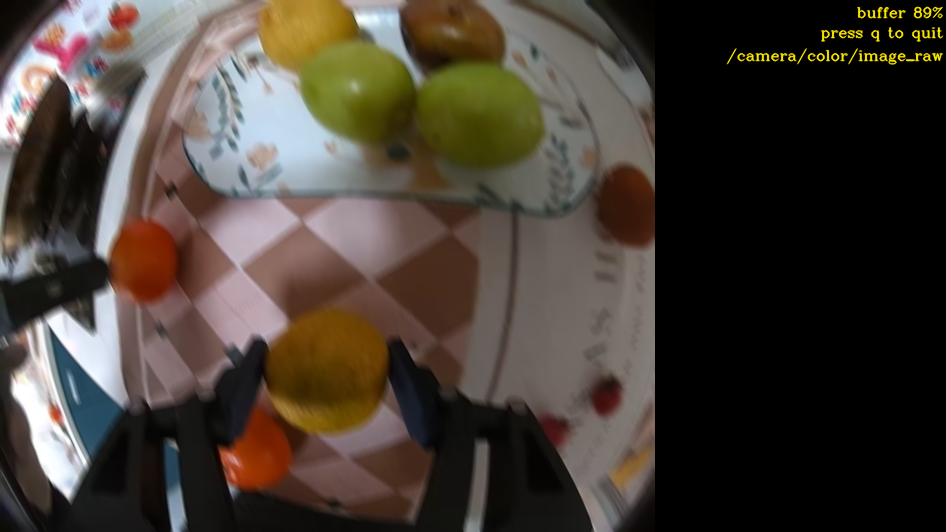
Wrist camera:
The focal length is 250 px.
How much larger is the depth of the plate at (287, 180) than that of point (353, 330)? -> 2.4 centimeters
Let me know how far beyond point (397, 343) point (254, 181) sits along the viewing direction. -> 2.3 centimeters
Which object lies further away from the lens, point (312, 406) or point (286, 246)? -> Point (286, 246)
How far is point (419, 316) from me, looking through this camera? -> 12.9 centimeters
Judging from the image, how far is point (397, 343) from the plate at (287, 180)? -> 9.8 centimeters
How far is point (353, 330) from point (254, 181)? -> 9.6 centimeters
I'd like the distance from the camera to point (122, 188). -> 20.6 centimeters
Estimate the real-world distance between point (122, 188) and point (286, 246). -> 23.3 centimeters
